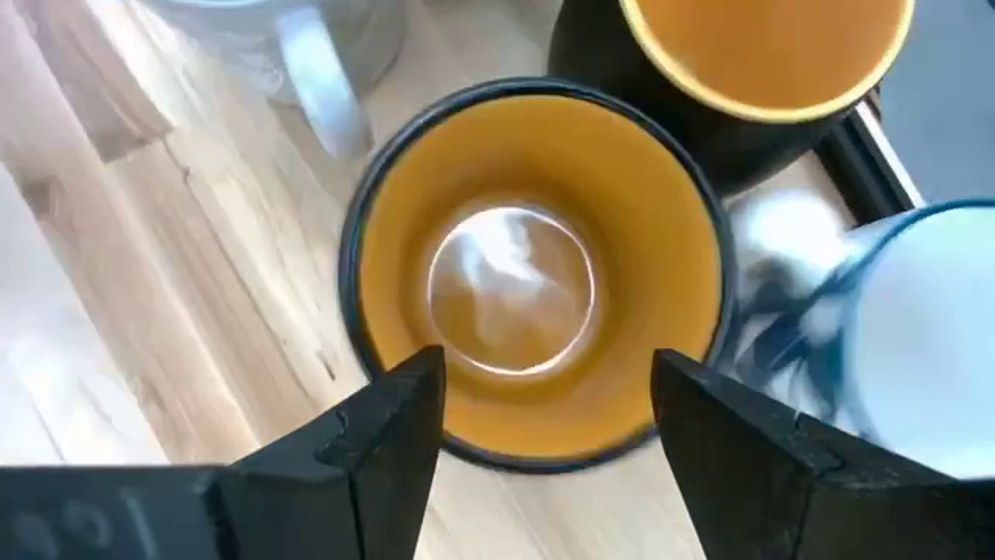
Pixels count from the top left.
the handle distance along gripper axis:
56 millimetres
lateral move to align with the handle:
61 millimetres left
